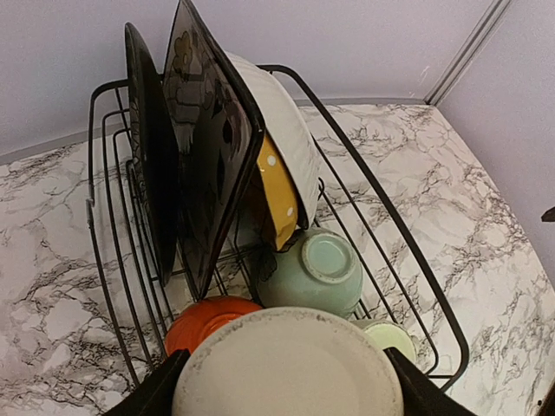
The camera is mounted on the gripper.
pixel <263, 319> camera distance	8.6 cm.
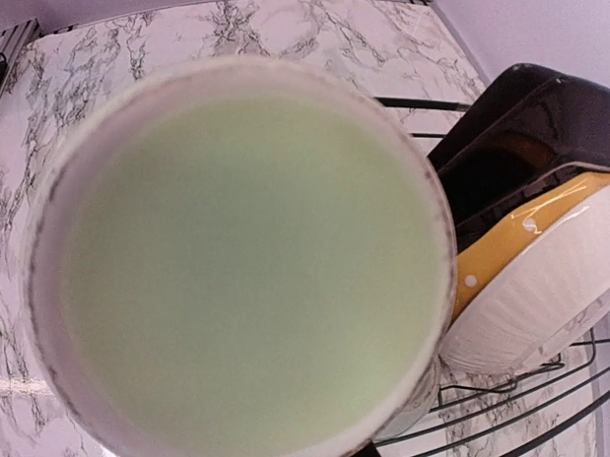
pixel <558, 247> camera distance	14.3 cm.
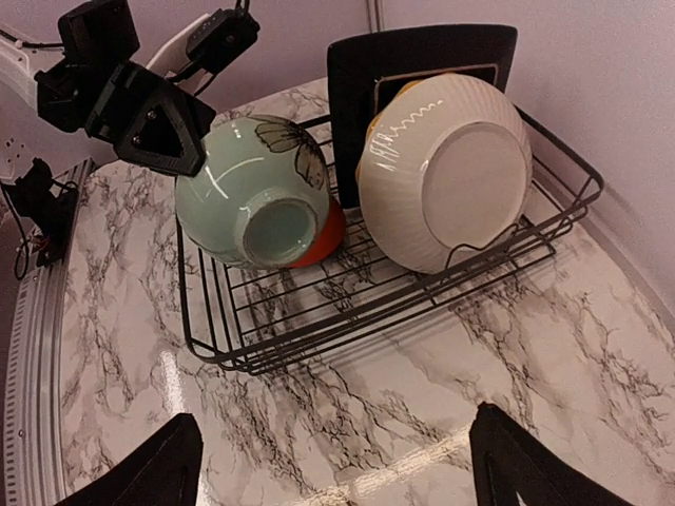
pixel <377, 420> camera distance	30.1 cm.
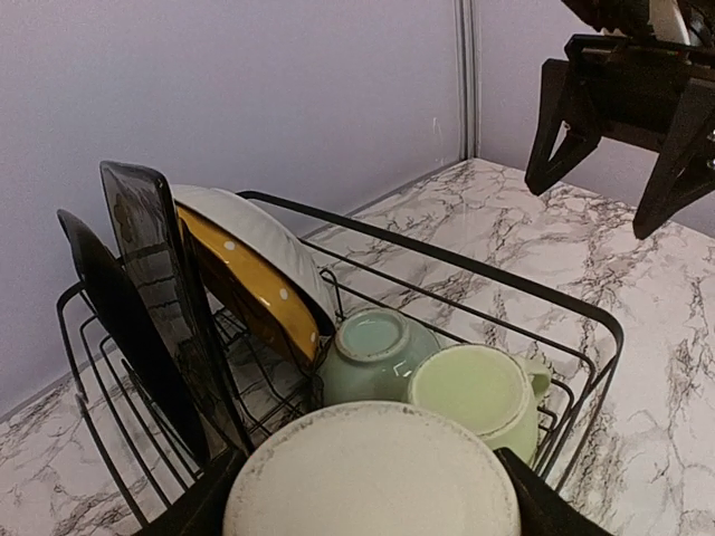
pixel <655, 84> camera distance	13.5 cm.
